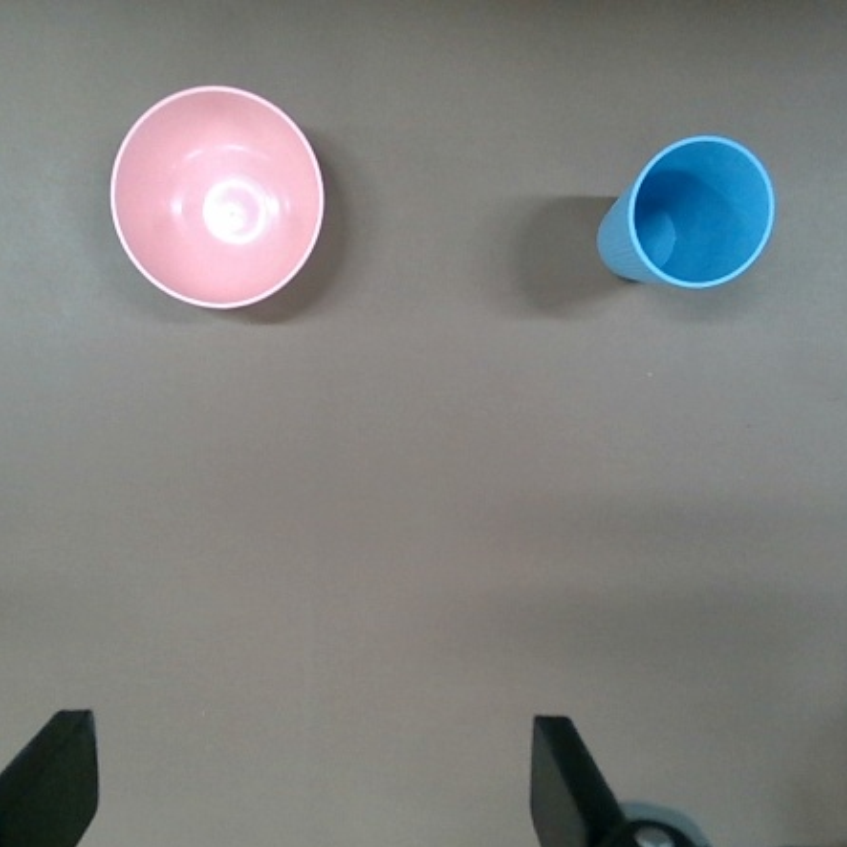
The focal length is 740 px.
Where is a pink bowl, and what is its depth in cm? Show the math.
Location: (218, 180)
Edge pixels: (217, 86), (217, 306)
Apparent size = 306 - 86 = 220 px
Physical size ≈ 13.8 cm
Distance = focal length * physical size / apparent size = 740 * 13.8 / 220 = 46.4 cm
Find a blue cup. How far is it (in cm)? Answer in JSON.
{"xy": [691, 228], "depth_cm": 49.9}
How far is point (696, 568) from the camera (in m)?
0.56
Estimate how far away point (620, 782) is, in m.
0.58
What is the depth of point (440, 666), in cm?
57.1
